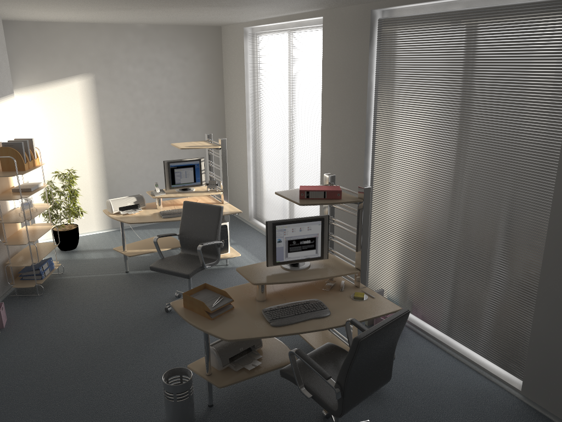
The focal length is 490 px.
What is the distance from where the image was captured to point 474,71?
374 centimetres

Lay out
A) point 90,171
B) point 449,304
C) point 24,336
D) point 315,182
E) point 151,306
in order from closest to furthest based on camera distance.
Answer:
point 449,304 → point 24,336 → point 151,306 → point 315,182 → point 90,171

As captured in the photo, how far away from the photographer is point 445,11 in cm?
390

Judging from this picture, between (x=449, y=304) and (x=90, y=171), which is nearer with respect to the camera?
(x=449, y=304)

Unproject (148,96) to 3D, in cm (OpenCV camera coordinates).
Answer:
(-198, -170, 726)

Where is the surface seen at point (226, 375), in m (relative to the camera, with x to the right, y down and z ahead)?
(-0.40, 1.21, 3.57)

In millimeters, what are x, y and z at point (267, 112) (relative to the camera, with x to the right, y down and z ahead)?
(-188, -1380, 6816)

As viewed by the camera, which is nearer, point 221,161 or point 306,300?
point 306,300

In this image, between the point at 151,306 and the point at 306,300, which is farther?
the point at 151,306

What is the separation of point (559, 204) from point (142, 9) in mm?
4171

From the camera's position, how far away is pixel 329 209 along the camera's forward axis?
4.14 m

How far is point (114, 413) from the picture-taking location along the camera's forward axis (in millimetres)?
3605

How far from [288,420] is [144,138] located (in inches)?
202

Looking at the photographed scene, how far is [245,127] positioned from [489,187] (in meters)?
4.27

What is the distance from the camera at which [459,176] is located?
4026 millimetres

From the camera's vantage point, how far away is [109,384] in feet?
12.9

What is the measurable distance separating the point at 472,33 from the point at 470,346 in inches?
101

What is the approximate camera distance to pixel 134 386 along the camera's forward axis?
3.91 m

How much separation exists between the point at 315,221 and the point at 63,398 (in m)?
2.39

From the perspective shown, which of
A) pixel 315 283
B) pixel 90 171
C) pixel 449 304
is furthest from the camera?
pixel 90 171

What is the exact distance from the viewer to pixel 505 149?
3.62 metres

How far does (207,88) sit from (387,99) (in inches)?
151

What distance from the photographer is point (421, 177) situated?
4400mm
